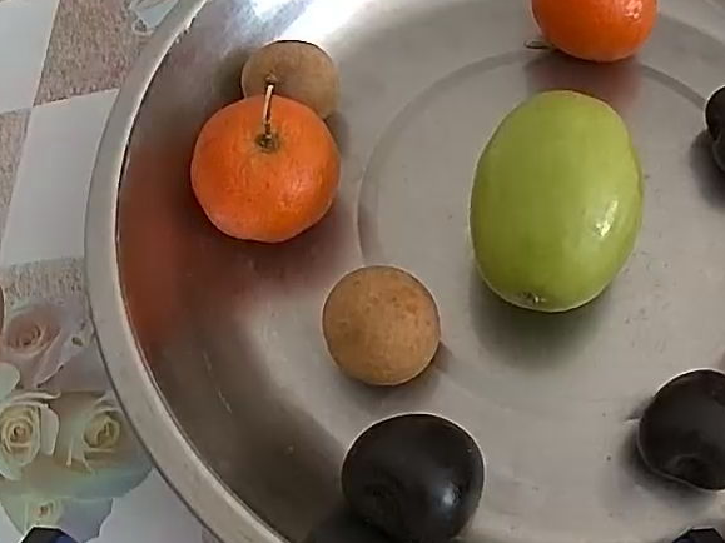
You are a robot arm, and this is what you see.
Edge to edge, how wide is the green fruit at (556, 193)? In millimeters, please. Probably around 37 millimeters.
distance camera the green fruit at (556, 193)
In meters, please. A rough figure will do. It's 0.15 meters away.
